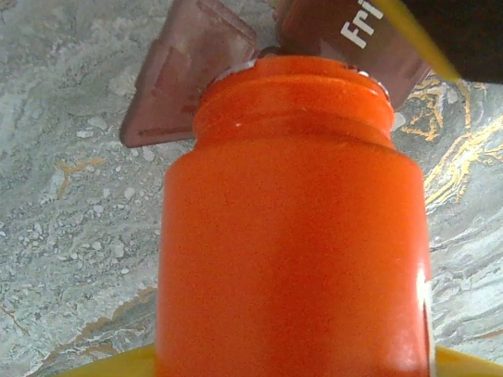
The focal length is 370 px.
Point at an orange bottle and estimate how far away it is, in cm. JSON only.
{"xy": [294, 338], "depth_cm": 5.5}
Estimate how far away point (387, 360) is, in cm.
5.8
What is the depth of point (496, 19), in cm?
4.8
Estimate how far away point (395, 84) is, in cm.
9.5
